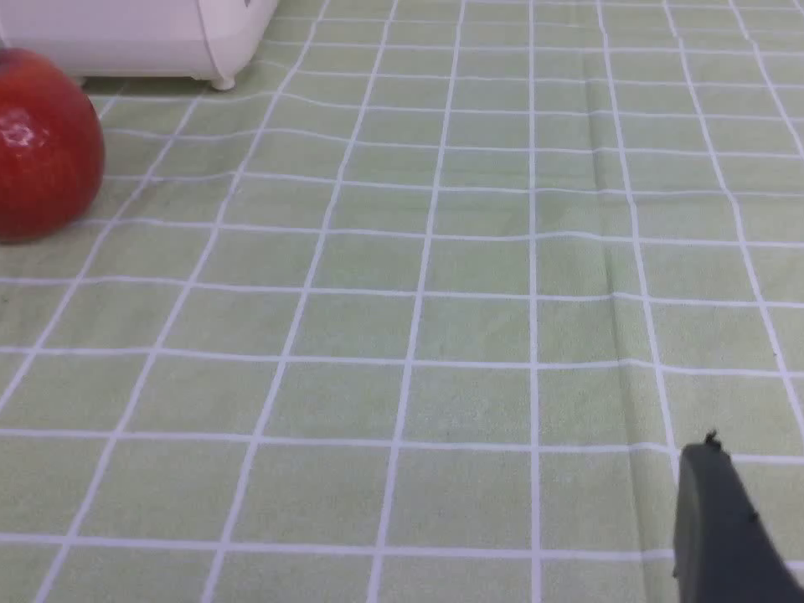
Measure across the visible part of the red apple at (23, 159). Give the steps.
Real span ≈ 7.9 cm
Edges: (23, 49), (23, 240)
Span in the image = 240 − 49 = 191 px
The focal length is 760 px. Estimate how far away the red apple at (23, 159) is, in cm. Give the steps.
Depth = focal length × real span ÷ span in the image = 760 × 7.9 ÷ 191 = 31.4 cm
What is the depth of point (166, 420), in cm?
26.6
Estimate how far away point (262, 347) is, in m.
0.292
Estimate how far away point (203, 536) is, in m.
0.234
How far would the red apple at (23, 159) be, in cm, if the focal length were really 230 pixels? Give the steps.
Depth = focal length × real span ÷ span in the image = 230 × 7.9 ÷ 191 = 9.5 cm
